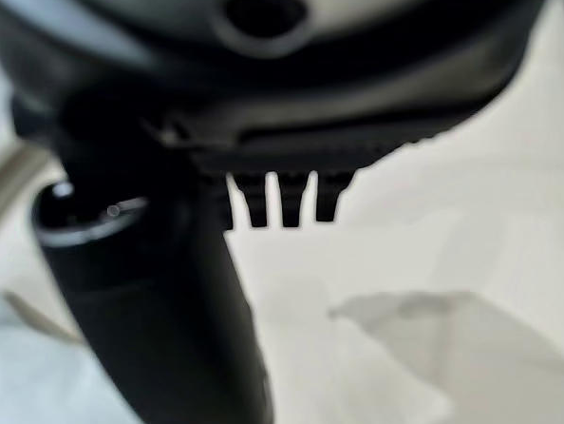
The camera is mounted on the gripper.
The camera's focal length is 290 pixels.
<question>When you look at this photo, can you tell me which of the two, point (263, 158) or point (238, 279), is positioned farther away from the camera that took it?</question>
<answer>Point (238, 279).</answer>
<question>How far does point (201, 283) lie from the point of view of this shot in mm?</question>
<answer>71 millimeters.</answer>
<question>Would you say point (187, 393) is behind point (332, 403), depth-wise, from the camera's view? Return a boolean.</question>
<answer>False</answer>
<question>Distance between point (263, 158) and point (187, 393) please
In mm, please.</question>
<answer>71 millimeters.</answer>
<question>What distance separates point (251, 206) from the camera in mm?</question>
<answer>142 millimeters.</answer>
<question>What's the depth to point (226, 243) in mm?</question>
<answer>85 millimeters.</answer>
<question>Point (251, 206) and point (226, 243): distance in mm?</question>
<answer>58 millimeters.</answer>
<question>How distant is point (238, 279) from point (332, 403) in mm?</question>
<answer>211 millimeters.</answer>
